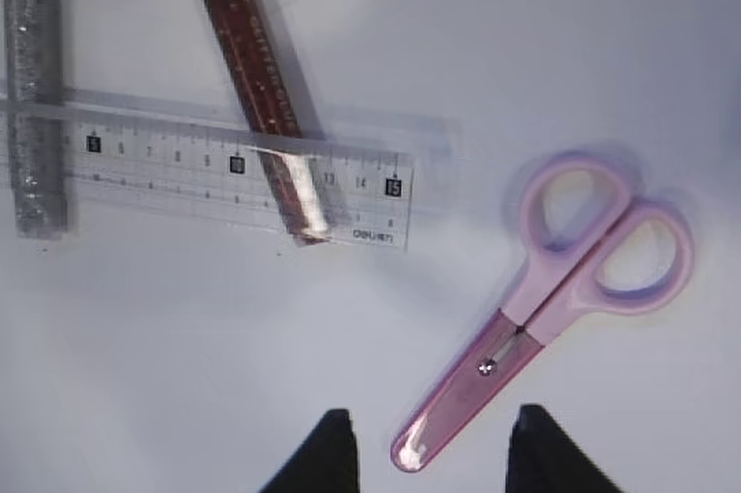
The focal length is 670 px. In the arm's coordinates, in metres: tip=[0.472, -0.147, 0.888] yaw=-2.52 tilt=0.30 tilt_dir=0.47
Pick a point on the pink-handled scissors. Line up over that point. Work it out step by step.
Pink-handled scissors: pixel (555, 304)
Where the gripper would land: (511, 255)
Error right in the picture ≈ 0.014 m
Error up in the picture ≈ -0.013 m
Picture right, in the arm's axes = (cos(yaw), sin(yaw)) = (cos(-2.52), sin(-2.52)) = (-0.813, -0.582)
Picture up, in the arm's axes = (-sin(yaw), cos(yaw)) = (0.582, -0.813)
Move = error right * picture right + error up * picture up = 0.014 * (-0.813, -0.582) + (-0.013) * (0.582, -0.813) = (-0.019, 0.002) m
Target = tip + move = (0.472, -0.147) + (-0.019, 0.002) = (0.453, -0.145) m
Distance to move = sqrt((-0.019)^2 + 0.002^2) = 0.019 m
Lined up before the move (within 0.02 m)? 0.019 < 0.02, so yes
